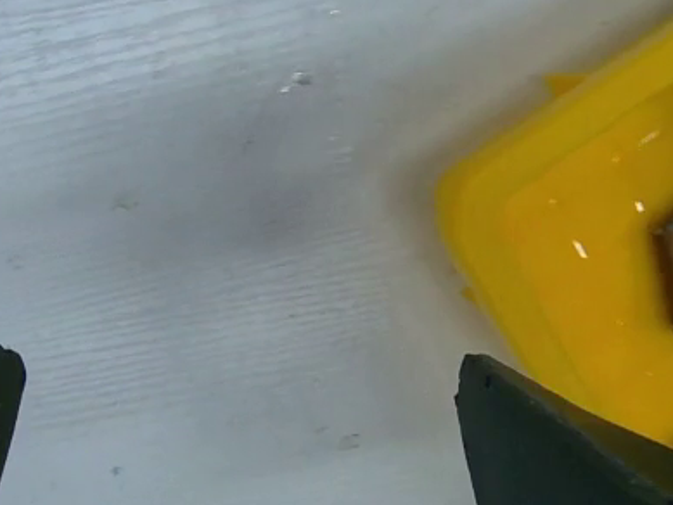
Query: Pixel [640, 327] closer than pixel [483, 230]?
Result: no
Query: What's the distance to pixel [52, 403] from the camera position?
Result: From the look of it, pixel [52, 403] is 25.3 cm from the camera.
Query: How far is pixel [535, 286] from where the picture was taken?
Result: The camera sees pixel [535, 286] at a depth of 27.6 cm.
